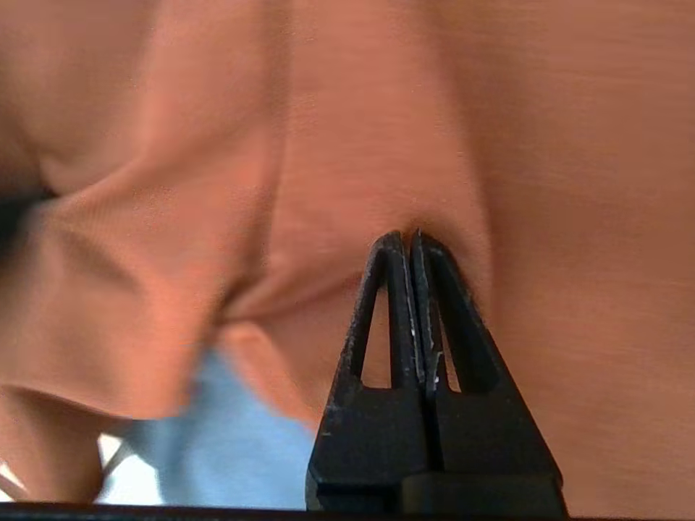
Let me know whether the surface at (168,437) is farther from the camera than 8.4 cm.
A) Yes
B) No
A
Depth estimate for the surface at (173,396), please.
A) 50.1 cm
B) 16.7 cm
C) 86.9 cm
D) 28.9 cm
B
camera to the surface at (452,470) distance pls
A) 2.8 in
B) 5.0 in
A
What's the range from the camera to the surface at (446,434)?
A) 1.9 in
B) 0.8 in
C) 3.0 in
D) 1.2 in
C
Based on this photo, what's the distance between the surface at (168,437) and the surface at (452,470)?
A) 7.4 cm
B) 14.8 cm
B
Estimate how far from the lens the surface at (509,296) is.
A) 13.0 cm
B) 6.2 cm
A
